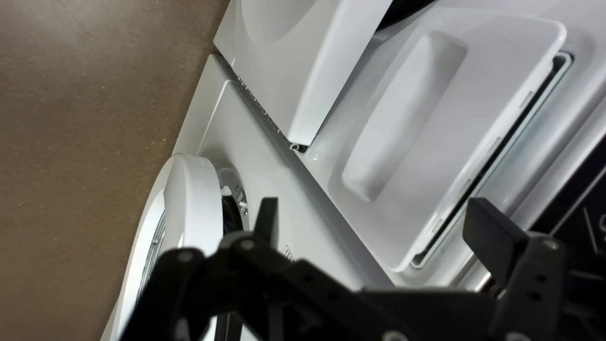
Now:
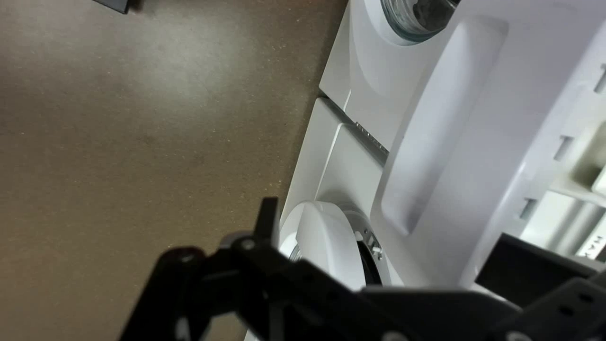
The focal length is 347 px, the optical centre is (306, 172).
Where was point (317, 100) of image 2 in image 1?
[210, 56]
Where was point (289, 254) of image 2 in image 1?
[159, 212]
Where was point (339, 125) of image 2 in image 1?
[225, 82]
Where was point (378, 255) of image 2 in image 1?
[245, 210]
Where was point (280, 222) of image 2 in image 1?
[161, 184]
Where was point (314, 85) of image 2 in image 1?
[208, 39]
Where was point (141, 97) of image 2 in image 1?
out of view
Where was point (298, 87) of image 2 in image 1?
[191, 39]
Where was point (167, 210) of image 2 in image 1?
[19, 162]
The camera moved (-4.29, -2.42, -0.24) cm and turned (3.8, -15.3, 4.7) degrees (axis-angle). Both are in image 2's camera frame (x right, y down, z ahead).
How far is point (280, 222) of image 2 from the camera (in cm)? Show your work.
Match in image 1: (161, 184)
Lens distortion: small
Corrected for the turn = (161, 184) rotated by (-3.8, 15.3, -4.7) degrees = (263, 213)
Disparity in x = 263 − 280 = -17 px
Pixels from centre = 263 − 306 = -43 px
Depth = (focal length × move right − pixels from centre × move ahead) ÷ disparity = (347 × (-4.29) − (-43) × (-0.24)) ÷ (-17) = (-1488.63 − 10.32) ÷ (-17) = -1498.95 ÷ (-17) = 88.2 cm
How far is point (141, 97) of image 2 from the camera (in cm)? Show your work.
Match in image 1: out of view, so can't triangulate
Depth ≈ 77.2 cm
